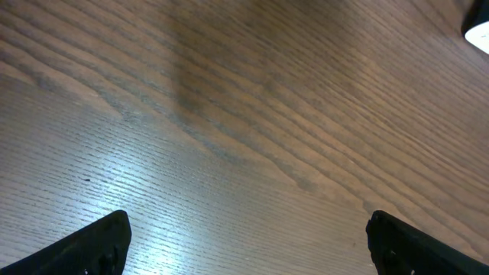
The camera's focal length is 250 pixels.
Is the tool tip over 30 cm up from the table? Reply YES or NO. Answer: NO
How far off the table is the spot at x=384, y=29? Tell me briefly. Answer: It's 0.0 cm up.
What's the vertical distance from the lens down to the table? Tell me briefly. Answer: It's 20.4 cm up.
